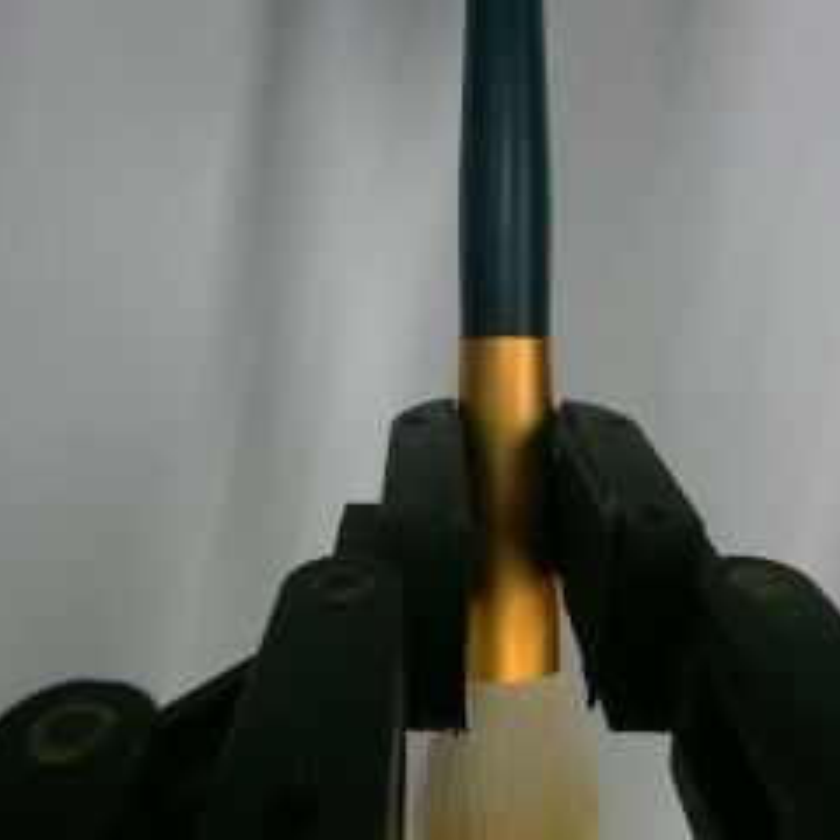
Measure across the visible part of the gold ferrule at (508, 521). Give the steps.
Real span ≈ 3.7 cm
Edges: (504, 337), (513, 680)
Apparent span = √((513 − 504)² + (680 − 337)²) = 343 px
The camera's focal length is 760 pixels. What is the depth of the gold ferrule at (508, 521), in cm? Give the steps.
Distance = focal length × real span ÷ apparent span = 760 × 3.7 ÷ 343 = 8.2 cm
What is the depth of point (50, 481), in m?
0.154
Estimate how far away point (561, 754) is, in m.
0.082
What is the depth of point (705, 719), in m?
0.067
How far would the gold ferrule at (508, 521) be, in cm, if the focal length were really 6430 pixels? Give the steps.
Distance = focal length × real span ÷ apparent span = 6430 × 3.7 ÷ 343 = 69.4 cm
